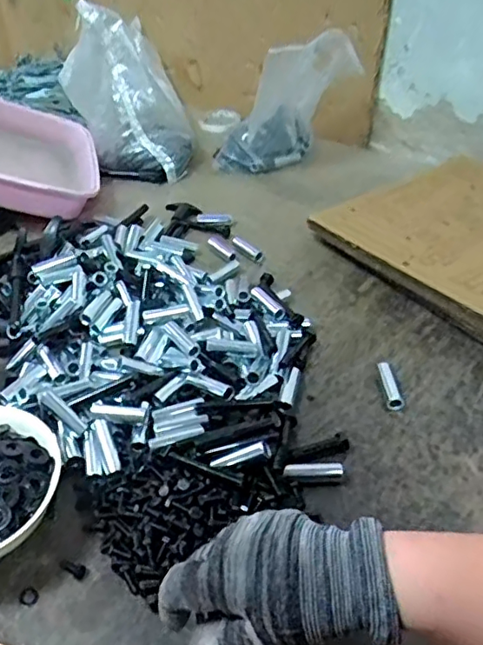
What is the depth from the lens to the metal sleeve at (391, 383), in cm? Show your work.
Edges: (382, 361), (397, 411)
Physical span parallel to the image plane: about 4.9 cm
Apparent span = sqrt((397 - 382)^2 + (411 - 361)^2) = 52 px
Focal length: about 580 px
Distance from the camera = focal length * physical span / apparent span = 580 * 4.9 / 52 = 54.7 cm
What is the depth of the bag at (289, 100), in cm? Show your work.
Edges: (339, 29), (239, 170)
Physical span parallel to the image plane: about 27.0 cm
Apparent span = sqrt((339 - 239)^2 + (170 - 29)^2) = 173 px
Distance from the camera = focal length * physical span / apparent span = 580 * 27.0 / 173 = 90.5 cm
